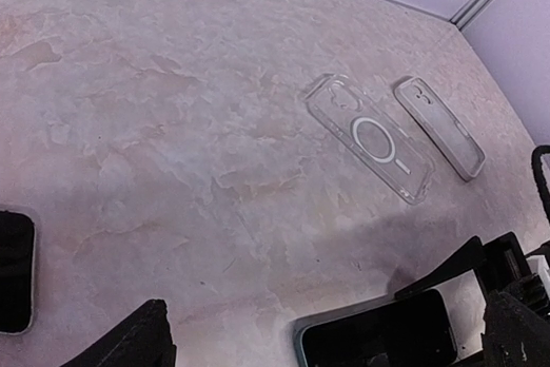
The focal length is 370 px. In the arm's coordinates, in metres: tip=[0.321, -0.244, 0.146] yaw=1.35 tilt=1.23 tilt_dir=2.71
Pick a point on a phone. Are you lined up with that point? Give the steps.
Phone: at (386, 347)
Going straight down, the gripper lands at: (204, 360)
Error right in the picture ≈ 0.130 m
Error up in the picture ≈ 0.019 m
Picture right, in the arm's axes = (cos(yaw), sin(yaw)) = (cos(1.35), sin(1.35)) = (0.219, 0.976)
Picture up, in the arm's axes = (-sin(yaw), cos(yaw)) = (-0.976, 0.219)
Move = error right · picture right + error up · picture up = 0.130 · (0.219, 0.976) + 0.019 · (-0.976, 0.219) = (0.010, 0.131) m
New position = tip + move = (0.321, -0.244) + (0.010, 0.131) = (0.331, -0.113) m
Distance to move = √(0.010² + 0.131²) = 0.131 m
Lined up (within 0.02 m)? 0.131 ≥ 0.02, so no
